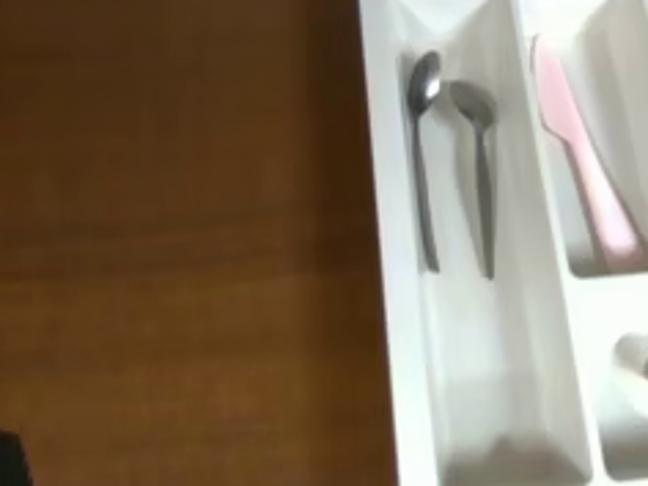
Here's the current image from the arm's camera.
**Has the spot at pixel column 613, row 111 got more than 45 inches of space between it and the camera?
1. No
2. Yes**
1.

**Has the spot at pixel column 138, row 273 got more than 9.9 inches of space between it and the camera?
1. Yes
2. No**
1.

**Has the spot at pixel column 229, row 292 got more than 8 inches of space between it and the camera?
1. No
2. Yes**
2.

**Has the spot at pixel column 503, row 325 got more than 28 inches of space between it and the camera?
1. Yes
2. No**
2.

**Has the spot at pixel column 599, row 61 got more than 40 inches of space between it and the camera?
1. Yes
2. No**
2.

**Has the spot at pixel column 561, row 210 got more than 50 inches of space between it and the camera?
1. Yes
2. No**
2.

